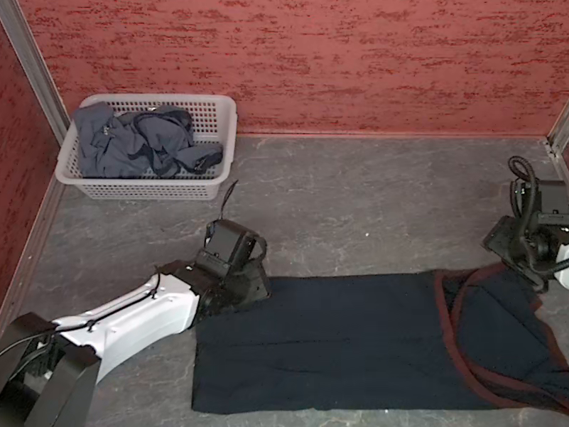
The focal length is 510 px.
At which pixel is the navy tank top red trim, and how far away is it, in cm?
(427, 340), 89.2 cm
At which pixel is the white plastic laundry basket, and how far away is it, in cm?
(114, 146), 110.1 cm
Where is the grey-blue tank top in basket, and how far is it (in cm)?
(111, 141), 111.2 cm
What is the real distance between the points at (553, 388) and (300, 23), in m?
0.80
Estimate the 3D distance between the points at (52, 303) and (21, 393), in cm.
52.6
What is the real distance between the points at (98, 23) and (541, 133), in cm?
106.9
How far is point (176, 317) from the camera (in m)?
0.60
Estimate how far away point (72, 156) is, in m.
1.08
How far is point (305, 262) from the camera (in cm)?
102.6
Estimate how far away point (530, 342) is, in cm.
90.1
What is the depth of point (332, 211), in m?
1.10
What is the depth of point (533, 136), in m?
1.28
